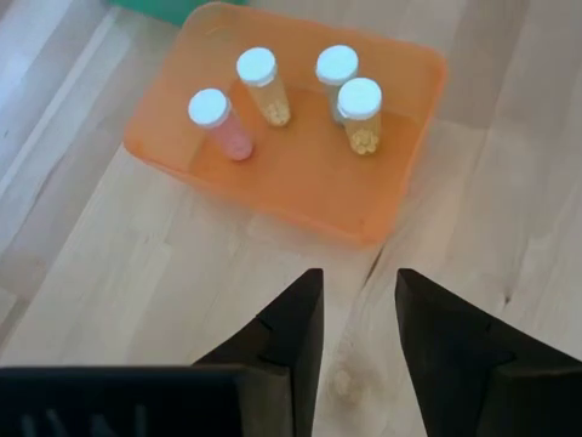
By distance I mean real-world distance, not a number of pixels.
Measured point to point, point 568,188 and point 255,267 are 22.8 centimetres apart.
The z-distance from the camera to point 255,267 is 29.2 centimetres.
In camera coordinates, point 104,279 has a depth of 31.8 centimetres.
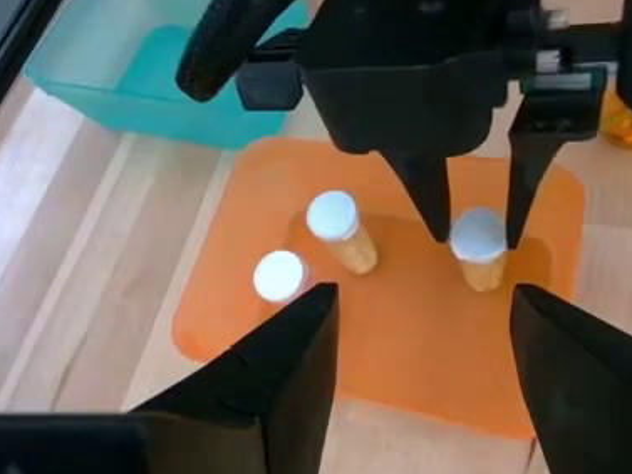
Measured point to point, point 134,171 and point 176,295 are 11.6 centimetres apart.
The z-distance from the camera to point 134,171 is 43.0 centimetres.
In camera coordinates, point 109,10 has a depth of 45.0 centimetres.
